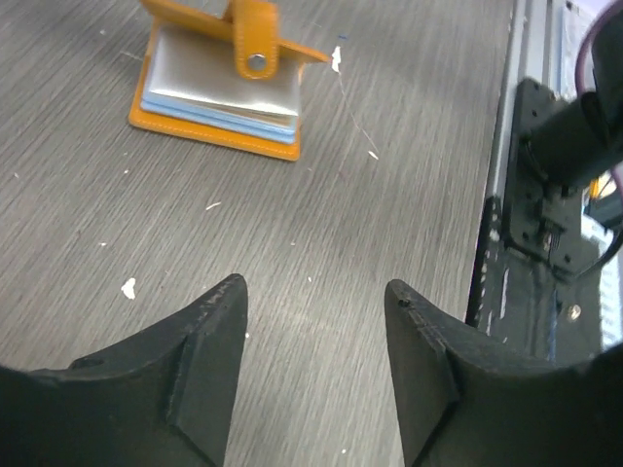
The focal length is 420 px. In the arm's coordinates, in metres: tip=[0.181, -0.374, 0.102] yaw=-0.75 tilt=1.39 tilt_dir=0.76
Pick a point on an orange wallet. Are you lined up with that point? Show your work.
Orange wallet: pixel (245, 28)
Where the gripper would land if lowered straight down: (264, 346)
Gap right in the image ≈ -0.036 m
Gap up in the image ≈ 0.132 m
Image right, in the arm's axes = (cos(yaw), sin(yaw)) = (cos(-0.75), sin(-0.75)) = (0.732, -0.682)
Image up, in the arm's axes = (-sin(yaw), cos(yaw)) = (0.682, 0.732)
Move = gap right * image right + gap up * image up = -0.036 * (0.732, -0.682) + 0.132 * (0.682, 0.732) = (0.064, 0.121) m
Goal = tip + move = (0.181, -0.374) + (0.064, 0.121) = (0.245, -0.253) m
Distance to move = sqrt(0.064^2 + 0.121^2) = 0.137 m
Lined up (within 0.02 m)? 0.137 >= 0.02, so no
